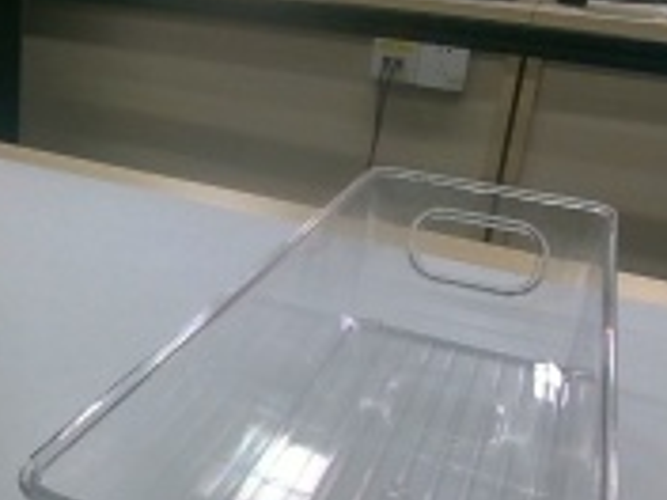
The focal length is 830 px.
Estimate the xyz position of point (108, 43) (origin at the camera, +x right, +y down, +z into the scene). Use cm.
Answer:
(-47.4, -43.2, 170.7)

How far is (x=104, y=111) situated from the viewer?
1.757 m

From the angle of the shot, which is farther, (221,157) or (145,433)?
(221,157)

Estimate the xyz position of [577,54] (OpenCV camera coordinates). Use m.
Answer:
(0.308, -0.248, 1.120)

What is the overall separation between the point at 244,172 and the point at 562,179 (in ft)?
2.013

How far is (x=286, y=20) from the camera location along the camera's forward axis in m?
1.218

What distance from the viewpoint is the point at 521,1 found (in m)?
1.669

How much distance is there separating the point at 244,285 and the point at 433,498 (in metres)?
0.098

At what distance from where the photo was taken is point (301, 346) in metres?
0.302

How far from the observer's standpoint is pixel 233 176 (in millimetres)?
1716

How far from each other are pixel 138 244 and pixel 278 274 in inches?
8.36

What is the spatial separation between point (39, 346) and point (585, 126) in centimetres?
134.7

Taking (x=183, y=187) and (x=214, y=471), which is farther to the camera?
(x=183, y=187)

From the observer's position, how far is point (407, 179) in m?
0.359

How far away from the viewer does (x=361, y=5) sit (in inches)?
46.52

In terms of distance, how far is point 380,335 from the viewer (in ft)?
1.225

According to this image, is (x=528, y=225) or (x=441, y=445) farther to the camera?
(x=528, y=225)

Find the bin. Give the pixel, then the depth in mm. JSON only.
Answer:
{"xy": [377, 418], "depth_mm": 308}
